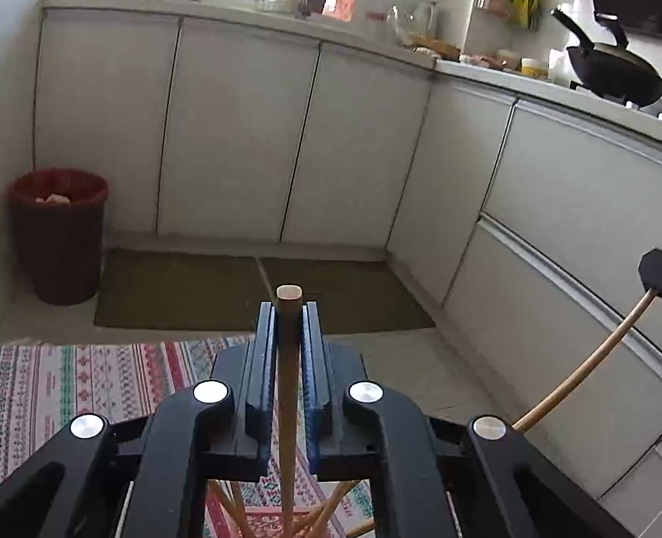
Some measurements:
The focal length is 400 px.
<question>the depth at the striped patterned cloth at x=45, y=395, in centimetres? Round it.</question>
<answer>39 centimetres</answer>
<question>i need the depth for the surface at x=575, y=124
In centimetres, please. Round it.</question>
<answer>73 centimetres</answer>
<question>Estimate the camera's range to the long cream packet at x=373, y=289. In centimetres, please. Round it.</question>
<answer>I can't spot any long cream packet.</answer>
<question>Point to a wooden chopstick, then give the depth in centimetres.</question>
<answer>x=289, y=378, 13 centimetres</answer>
<question>From where this photo was taken, how far away is the red bin, in centimetres? Round it.</question>
<answer>79 centimetres</answer>
<question>Quick one: the surface at x=131, y=413 nearer the lens than the surface at x=251, y=97?</question>
<answer>Yes</answer>
